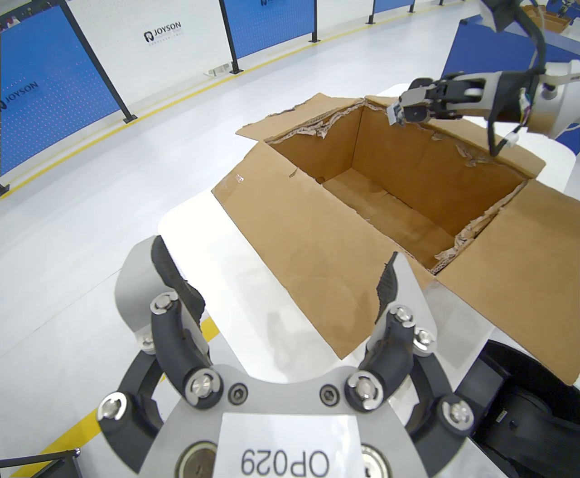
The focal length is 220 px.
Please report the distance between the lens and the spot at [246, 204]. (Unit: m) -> 0.307m.
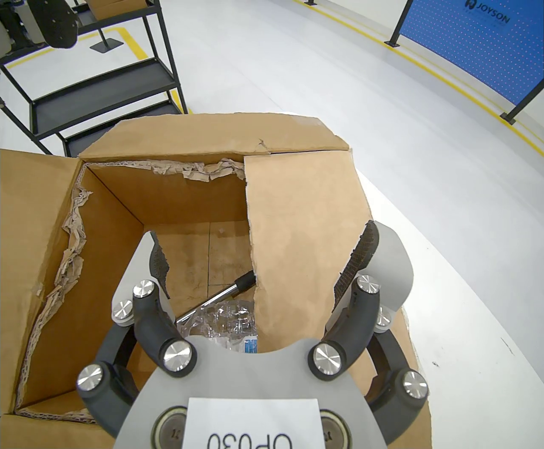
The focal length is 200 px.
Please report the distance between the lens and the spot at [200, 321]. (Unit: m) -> 0.275m.
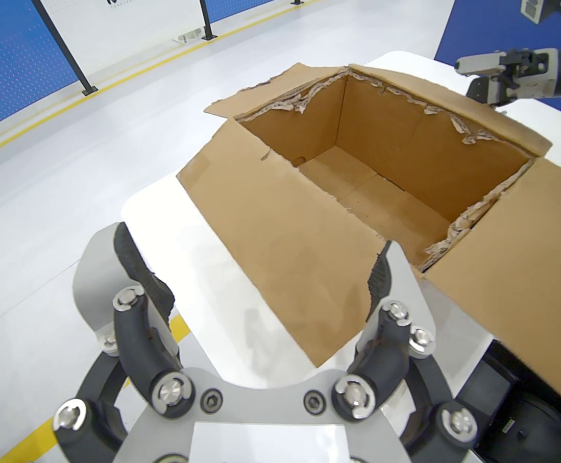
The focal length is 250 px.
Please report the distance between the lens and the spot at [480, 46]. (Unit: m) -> 0.849m.
